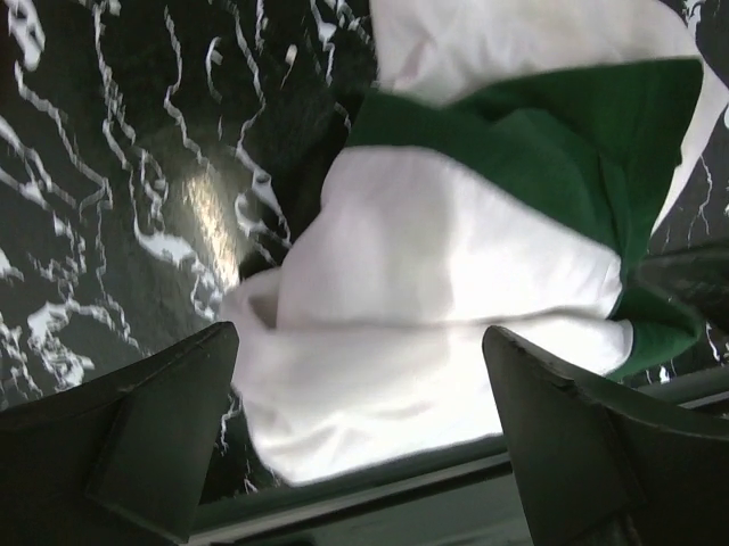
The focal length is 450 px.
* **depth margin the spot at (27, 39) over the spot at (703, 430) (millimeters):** 141
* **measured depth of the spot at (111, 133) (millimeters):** 223
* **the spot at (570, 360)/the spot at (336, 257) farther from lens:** spot at (570, 360)
